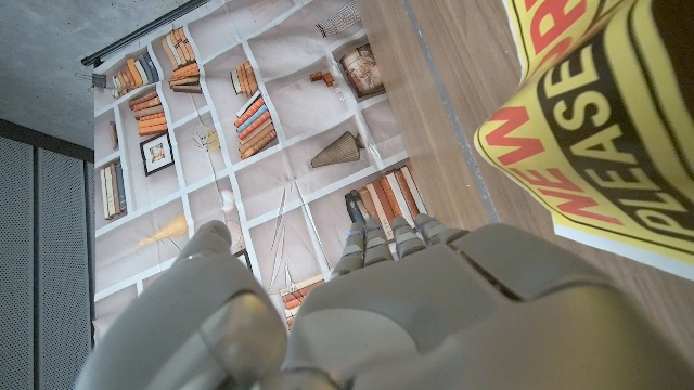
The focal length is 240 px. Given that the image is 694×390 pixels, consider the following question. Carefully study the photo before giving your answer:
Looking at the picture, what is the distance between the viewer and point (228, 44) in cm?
72.5

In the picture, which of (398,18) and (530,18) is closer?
(530,18)

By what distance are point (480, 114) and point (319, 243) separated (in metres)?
0.396

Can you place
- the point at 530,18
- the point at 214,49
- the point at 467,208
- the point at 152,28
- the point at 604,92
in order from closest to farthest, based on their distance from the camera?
1. the point at 604,92
2. the point at 530,18
3. the point at 467,208
4. the point at 214,49
5. the point at 152,28

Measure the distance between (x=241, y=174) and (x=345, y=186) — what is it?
0.891 feet

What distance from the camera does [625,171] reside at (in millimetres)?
95

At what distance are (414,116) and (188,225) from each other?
58.1 centimetres

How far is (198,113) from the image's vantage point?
682 mm

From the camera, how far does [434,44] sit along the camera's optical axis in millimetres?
279

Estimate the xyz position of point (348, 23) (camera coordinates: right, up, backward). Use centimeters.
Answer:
(1.9, 44.6, -65.6)

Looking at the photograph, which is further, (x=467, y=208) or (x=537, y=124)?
(x=467, y=208)

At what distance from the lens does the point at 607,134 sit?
0.301 feet

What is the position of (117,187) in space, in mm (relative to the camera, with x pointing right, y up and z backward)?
(-627, 35, -675)

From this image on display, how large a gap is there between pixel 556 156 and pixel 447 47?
189 mm

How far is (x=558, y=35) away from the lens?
13.1 cm

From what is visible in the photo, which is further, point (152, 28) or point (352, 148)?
point (152, 28)

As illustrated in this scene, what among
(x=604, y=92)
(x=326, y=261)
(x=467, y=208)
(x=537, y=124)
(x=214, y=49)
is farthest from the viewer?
(x=214, y=49)

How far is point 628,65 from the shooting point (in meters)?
0.077

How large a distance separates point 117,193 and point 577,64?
0.919 m

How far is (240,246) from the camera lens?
571 millimetres

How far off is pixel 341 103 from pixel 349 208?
248 mm

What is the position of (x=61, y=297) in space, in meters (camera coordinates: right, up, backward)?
(-1.191, -0.375, -1.026)

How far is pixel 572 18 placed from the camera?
122mm
